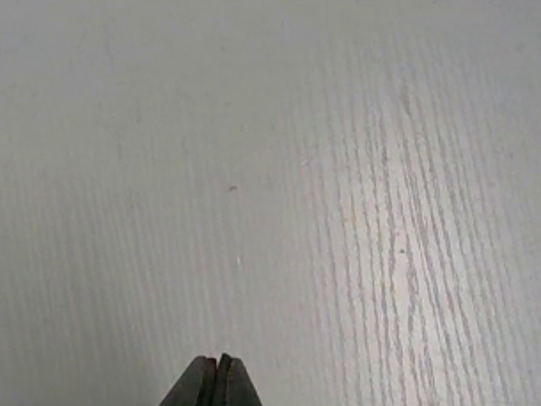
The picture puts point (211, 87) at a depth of 11.4 inches.
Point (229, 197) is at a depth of 11.0 inches.
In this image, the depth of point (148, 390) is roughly 10.3 inches.
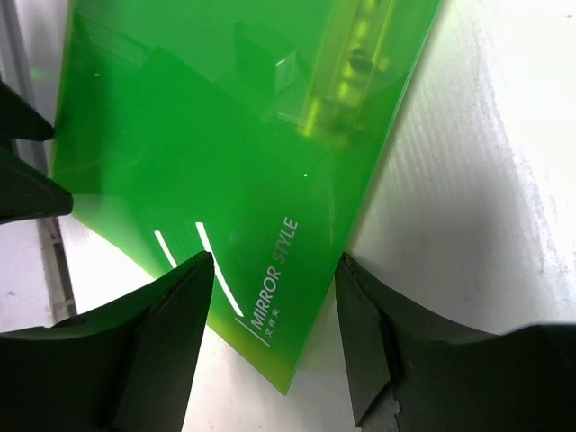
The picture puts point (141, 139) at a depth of 8.0 inches.
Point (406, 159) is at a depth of 5.2 inches.
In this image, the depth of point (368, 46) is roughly 5.1 inches.
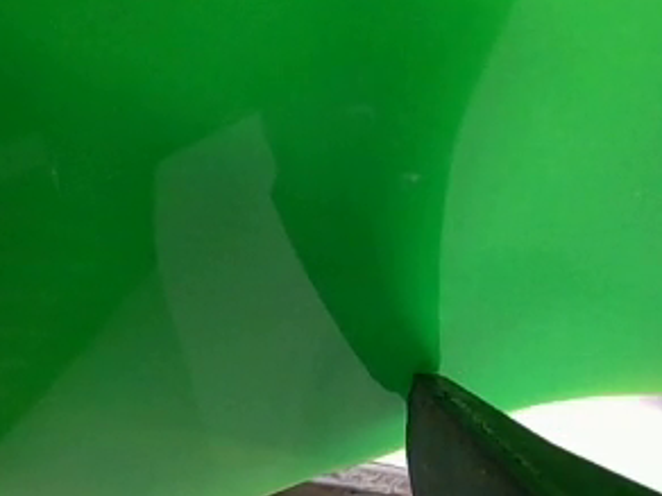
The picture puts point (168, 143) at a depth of 3.8 inches.
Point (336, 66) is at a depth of 3.8 inches.
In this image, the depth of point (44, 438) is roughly 5.0 inches.
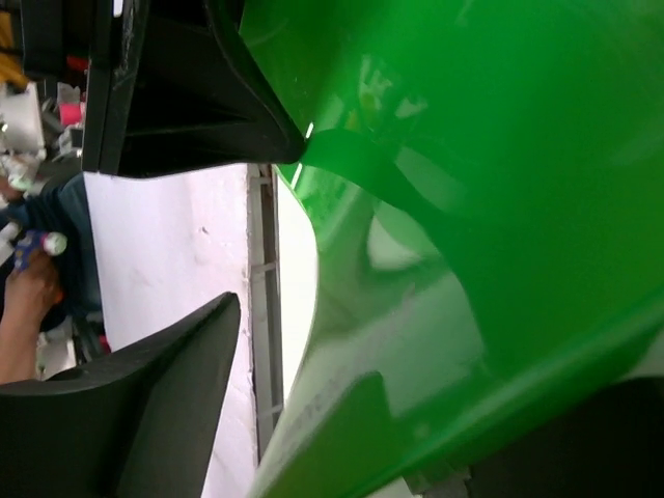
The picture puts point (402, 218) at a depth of 5.5 inches.
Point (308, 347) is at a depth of 7.7 inches.
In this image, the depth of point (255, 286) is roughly 9.3 inches.
